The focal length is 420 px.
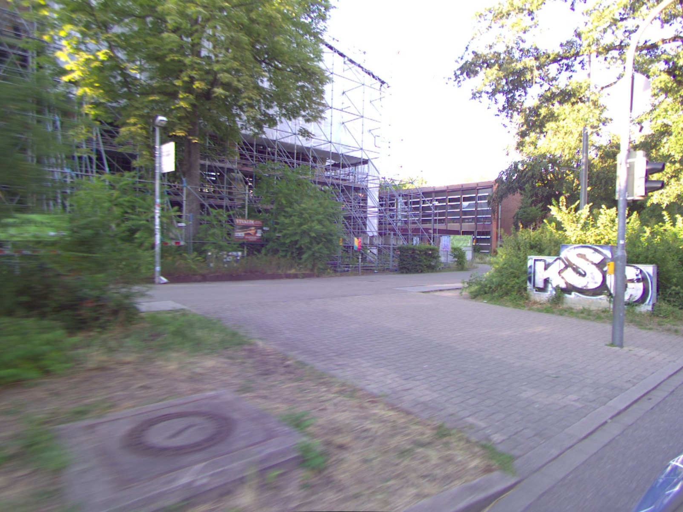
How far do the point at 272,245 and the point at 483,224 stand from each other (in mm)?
35264

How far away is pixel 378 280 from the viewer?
15.2 meters

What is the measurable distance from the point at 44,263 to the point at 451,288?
11430 millimetres

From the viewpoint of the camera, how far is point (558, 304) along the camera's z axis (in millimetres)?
10317

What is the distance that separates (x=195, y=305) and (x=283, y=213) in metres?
9.17

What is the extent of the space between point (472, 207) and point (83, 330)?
46689 mm

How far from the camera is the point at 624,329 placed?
797cm

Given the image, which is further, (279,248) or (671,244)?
(279,248)

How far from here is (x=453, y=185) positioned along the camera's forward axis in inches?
1963

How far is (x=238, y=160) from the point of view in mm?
25507

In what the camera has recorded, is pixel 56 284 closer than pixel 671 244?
Yes

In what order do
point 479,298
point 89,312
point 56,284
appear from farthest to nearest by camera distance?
point 479,298 → point 89,312 → point 56,284

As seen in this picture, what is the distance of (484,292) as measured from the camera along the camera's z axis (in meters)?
11.8

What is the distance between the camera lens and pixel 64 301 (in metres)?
5.22

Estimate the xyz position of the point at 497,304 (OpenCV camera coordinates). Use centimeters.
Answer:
(392, 116, 1061)

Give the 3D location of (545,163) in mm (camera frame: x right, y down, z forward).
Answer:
(17603, -7723, 36430)

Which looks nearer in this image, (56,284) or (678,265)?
(56,284)

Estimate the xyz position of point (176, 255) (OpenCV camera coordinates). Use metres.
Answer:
(-5.11, -0.02, 13.11)

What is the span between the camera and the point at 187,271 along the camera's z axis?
13.1 m

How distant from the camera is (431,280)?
1567 cm

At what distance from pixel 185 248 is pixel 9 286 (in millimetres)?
11197

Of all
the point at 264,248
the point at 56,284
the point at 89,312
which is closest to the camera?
the point at 56,284

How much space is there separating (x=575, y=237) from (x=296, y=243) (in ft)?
31.0
